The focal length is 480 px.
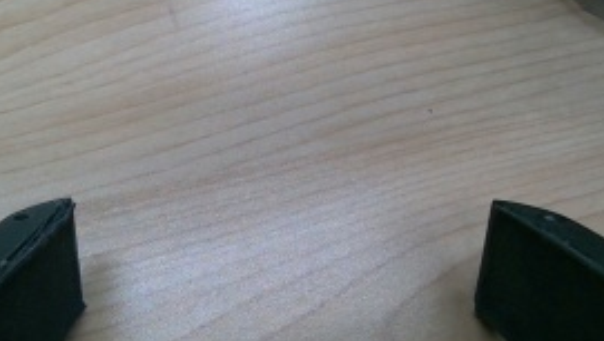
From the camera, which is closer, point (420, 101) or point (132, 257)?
point (132, 257)

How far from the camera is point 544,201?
12.0 centimetres

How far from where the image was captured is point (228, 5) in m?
0.143

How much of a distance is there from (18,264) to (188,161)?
55 mm

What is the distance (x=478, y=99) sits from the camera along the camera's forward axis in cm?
13.5

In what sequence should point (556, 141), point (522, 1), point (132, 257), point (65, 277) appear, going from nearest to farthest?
point (65, 277) → point (132, 257) → point (556, 141) → point (522, 1)

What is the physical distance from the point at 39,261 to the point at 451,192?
9.0 centimetres

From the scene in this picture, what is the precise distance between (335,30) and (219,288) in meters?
0.082

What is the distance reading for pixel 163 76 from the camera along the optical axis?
12.6cm

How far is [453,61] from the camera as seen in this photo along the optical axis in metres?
0.141

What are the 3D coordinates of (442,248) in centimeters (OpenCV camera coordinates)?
(3.0, 1.7, 11.0)

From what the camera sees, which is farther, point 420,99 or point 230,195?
point 420,99

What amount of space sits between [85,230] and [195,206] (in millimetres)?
25

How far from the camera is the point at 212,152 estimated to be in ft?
0.380

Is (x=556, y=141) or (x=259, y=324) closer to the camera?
(x=259, y=324)

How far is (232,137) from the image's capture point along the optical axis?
0.119m

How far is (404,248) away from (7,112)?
0.102 meters

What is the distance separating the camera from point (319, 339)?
0.315ft

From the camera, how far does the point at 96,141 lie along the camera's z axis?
0.113 meters

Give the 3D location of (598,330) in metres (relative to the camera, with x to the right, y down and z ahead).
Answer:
(0.036, 0.020, 0.063)

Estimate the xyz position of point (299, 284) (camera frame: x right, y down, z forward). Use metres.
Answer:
(-0.001, 0.024, 0.102)

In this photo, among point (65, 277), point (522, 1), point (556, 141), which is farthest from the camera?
point (522, 1)

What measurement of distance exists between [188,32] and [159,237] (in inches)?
2.50
